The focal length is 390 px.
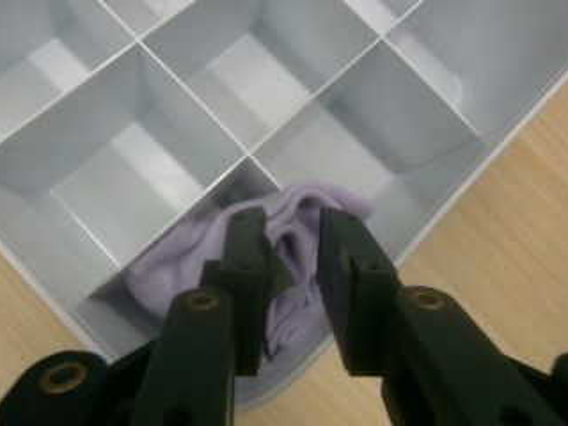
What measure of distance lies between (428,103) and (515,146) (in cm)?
9.3

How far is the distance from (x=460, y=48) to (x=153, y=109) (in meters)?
0.175

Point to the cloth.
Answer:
[185, 258]

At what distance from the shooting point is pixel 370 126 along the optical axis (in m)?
0.217

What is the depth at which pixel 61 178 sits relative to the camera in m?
0.177

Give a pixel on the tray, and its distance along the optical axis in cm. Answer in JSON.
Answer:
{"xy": [492, 54], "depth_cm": 21.5}

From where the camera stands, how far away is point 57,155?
0.160 m

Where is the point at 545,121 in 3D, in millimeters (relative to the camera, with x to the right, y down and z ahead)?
(157, -55, 244)

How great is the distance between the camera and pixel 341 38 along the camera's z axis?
0.184 metres

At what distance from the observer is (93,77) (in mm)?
139

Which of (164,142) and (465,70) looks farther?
(465,70)

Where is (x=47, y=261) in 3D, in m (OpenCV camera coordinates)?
(-0.078, 0.016, 0.120)

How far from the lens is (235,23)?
19.5 cm

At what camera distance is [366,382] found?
0.640 ft

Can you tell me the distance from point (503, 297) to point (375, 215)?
87 mm

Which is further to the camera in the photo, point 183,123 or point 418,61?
point 418,61

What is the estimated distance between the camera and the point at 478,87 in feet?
0.743

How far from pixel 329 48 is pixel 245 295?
157 millimetres

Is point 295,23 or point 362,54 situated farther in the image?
point 295,23
